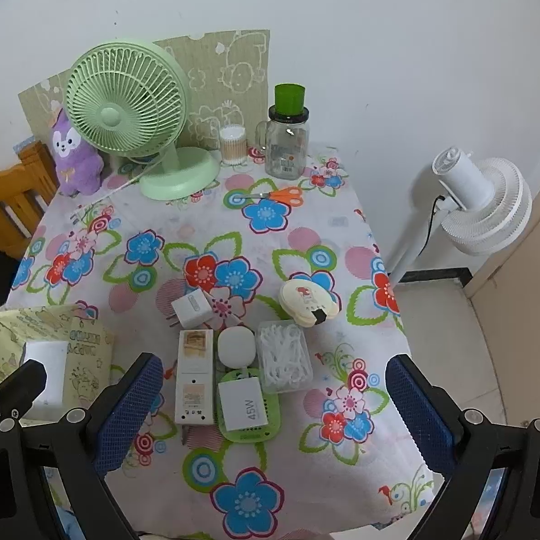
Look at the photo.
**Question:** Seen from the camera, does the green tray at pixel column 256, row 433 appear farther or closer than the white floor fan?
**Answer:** closer

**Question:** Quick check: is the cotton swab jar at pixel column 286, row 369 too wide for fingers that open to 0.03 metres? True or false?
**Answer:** true

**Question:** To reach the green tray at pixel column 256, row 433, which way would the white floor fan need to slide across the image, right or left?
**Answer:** left

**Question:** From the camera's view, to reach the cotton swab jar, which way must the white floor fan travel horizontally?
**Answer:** left

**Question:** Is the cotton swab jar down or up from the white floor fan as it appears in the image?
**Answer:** down

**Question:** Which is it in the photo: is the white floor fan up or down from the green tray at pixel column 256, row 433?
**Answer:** up

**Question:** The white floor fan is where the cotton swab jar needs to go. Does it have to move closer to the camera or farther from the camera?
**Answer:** farther

